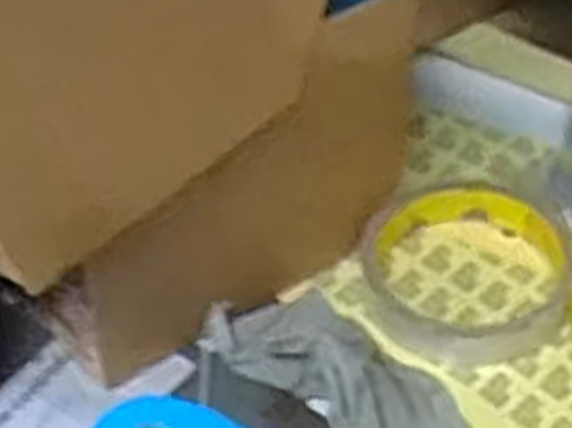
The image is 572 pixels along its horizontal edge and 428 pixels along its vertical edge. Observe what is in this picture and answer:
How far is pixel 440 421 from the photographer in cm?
48.4

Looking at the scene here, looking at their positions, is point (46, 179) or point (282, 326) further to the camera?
point (282, 326)

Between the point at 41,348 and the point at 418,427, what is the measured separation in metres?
0.160

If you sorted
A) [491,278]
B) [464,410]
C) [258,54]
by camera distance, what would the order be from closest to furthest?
[258,54] < [464,410] < [491,278]

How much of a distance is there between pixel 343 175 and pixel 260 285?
0.057 metres

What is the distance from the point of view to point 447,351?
0.512 meters

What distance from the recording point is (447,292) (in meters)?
0.539

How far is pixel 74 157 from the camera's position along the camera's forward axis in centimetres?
39.7

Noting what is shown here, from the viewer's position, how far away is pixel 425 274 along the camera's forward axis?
0.545 m

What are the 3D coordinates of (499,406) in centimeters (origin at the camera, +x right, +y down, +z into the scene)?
(8.4, 7.6, 49.7)

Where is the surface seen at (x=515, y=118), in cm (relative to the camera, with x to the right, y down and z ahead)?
(10.9, -4.5, 60.6)

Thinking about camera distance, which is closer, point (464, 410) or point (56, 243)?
point (56, 243)

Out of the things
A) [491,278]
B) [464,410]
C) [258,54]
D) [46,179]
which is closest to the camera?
[46,179]

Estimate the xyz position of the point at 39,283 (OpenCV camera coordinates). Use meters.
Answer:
(-0.082, 0.023, 0.411)

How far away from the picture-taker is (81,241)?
0.413m

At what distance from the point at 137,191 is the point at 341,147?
113 millimetres

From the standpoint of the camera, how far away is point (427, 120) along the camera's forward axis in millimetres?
617

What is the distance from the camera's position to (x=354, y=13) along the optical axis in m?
0.462

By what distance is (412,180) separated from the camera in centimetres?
59.0

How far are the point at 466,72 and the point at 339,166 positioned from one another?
0.477ft

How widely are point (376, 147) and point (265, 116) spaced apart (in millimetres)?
84

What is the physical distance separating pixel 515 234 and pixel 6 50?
0.873ft

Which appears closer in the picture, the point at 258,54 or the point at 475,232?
the point at 258,54
